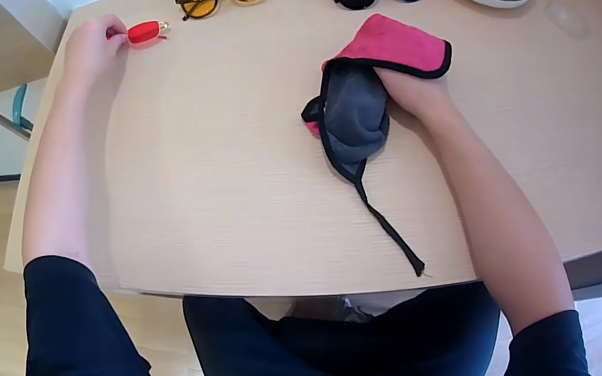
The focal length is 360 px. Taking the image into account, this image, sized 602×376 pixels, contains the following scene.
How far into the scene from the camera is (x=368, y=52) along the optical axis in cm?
33.9

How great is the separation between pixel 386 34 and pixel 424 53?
0.142ft

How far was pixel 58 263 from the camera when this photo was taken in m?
0.254

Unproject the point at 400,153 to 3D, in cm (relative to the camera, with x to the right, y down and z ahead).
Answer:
(10.5, -3.4, 36.5)

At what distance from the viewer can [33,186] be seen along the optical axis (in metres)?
0.281

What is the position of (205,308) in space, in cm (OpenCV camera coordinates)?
(-17.8, 24.2, 66.6)

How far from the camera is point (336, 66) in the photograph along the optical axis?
375 millimetres

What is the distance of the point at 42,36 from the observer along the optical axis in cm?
47.3

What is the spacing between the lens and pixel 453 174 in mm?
328

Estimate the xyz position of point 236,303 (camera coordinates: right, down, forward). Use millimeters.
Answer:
(-124, 241, 712)

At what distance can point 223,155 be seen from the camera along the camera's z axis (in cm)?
38.2

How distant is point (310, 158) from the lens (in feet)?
1.217

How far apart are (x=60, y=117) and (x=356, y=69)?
328mm

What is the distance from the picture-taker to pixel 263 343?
0.621 meters
